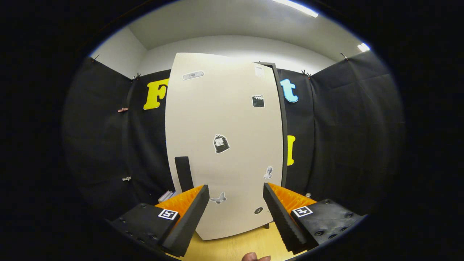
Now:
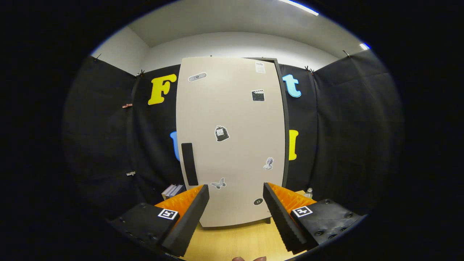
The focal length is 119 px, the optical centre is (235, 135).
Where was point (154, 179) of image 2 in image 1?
[150, 185]
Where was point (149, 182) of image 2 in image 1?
[145, 188]
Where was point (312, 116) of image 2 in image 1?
[310, 121]
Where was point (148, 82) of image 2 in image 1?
[143, 86]
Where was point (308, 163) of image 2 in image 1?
[305, 168]
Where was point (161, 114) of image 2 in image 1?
[156, 119]
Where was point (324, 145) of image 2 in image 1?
[322, 150]
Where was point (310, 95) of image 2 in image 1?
[307, 100]
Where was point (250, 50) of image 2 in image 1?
[248, 54]
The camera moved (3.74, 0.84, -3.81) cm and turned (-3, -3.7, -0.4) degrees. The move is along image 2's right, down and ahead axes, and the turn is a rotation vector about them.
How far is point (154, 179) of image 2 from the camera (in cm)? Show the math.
Same point in image 1: (150, 185)
Lens distortion: too large to triangulate
Estimated depth ≈ 86.6 cm
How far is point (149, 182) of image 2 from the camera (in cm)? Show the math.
Same point in image 1: (145, 188)
Lens distortion: too large to triangulate
Estimated depth ≈ 84.5 cm
